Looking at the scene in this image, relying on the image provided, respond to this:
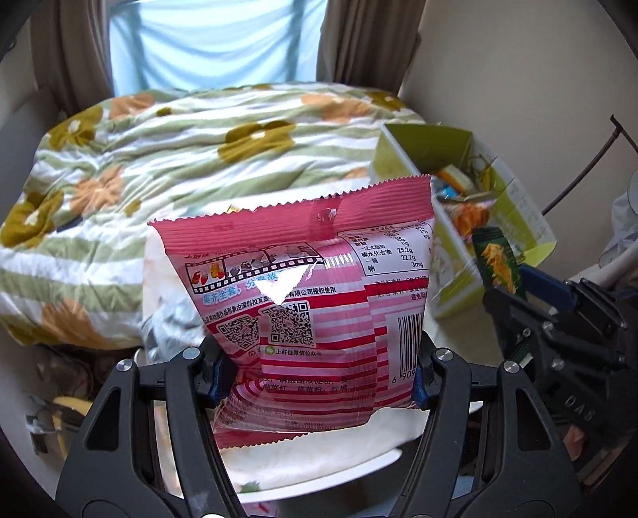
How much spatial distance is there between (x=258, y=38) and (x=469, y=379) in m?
1.479

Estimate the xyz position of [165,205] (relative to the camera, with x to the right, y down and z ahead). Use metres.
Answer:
(-0.433, -0.112, 0.590)

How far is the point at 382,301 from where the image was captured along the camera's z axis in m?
0.077

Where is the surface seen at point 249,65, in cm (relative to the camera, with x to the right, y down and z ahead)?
(-38.4, -97.8, 104.0)

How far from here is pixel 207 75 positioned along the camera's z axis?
3.244 ft

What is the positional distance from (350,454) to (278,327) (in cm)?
26.1

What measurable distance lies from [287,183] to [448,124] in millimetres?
920

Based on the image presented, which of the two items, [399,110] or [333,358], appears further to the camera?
[399,110]

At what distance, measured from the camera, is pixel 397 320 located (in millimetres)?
77

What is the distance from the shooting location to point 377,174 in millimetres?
428

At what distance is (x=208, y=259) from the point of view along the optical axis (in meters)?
0.078

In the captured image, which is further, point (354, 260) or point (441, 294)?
point (441, 294)

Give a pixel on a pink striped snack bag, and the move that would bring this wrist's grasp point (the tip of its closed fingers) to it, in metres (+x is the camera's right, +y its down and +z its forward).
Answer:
(314, 279), offset (-0.001, -0.024, -0.054)

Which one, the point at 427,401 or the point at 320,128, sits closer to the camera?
the point at 427,401

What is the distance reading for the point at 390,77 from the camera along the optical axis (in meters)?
1.212

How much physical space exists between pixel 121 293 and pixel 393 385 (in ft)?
2.098

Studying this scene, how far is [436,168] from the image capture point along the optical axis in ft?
1.523

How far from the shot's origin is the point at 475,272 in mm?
232
